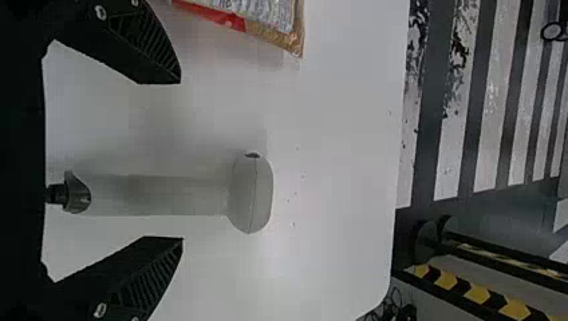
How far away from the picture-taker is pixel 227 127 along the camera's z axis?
283mm

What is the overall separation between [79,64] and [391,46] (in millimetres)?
387

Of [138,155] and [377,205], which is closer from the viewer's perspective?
[138,155]

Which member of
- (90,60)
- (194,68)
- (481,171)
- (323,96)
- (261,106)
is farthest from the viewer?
(481,171)

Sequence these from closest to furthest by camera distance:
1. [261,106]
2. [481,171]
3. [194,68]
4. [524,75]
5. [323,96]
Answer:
[194,68]
[261,106]
[323,96]
[481,171]
[524,75]

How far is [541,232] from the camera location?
4.404 metres

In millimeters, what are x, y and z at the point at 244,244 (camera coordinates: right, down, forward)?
(-47, 91, 310)

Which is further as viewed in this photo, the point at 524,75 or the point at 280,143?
the point at 524,75

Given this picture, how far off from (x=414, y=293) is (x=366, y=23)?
2.237 meters

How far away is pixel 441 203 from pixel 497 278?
59.5 centimetres

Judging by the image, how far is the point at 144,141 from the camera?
24.0 centimetres

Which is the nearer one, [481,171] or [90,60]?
[90,60]

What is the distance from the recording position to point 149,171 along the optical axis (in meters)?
0.245

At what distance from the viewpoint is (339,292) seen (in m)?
0.415

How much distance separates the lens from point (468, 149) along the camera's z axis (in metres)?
2.431

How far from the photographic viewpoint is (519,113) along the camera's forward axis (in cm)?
311.0

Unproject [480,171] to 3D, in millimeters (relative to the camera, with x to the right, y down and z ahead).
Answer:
(1758, 116, 2651)

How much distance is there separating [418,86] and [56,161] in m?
1.991

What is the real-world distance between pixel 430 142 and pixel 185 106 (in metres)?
2.083

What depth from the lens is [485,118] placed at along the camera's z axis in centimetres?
257.9

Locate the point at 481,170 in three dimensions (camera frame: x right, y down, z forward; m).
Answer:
(1.779, 0.105, 2.662)

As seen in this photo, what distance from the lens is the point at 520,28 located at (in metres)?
2.838

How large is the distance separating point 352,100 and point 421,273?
208.8 cm
